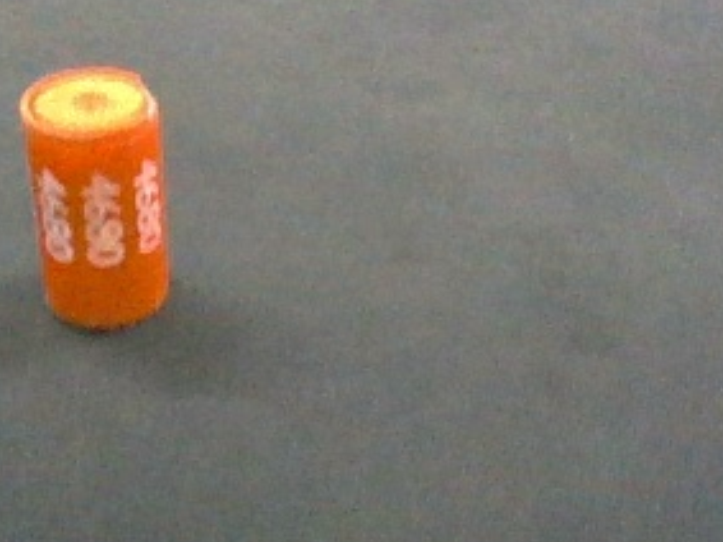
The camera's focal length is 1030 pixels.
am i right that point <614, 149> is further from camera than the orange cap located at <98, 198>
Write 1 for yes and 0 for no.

1

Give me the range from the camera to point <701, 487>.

0.324 meters

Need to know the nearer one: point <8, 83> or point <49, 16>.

Point <8, 83>

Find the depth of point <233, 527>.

0.298 meters

